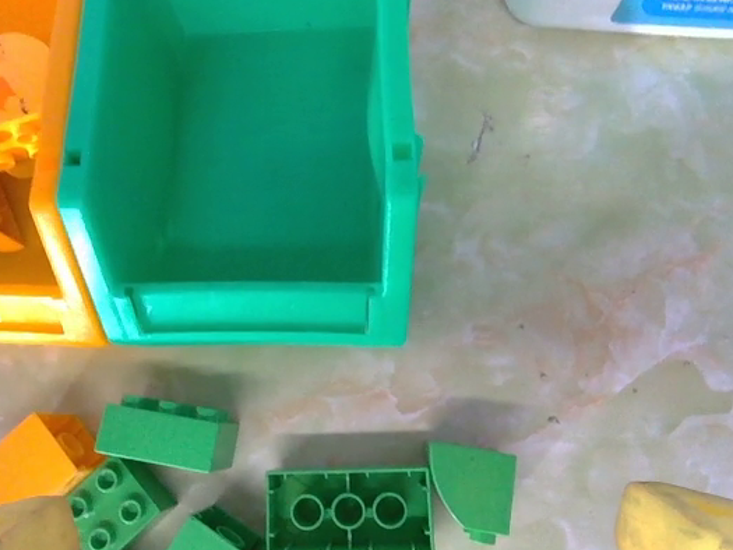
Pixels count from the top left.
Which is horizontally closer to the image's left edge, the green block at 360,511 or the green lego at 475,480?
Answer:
The green block.
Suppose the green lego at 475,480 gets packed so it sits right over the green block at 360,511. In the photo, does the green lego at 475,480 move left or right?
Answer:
Left.
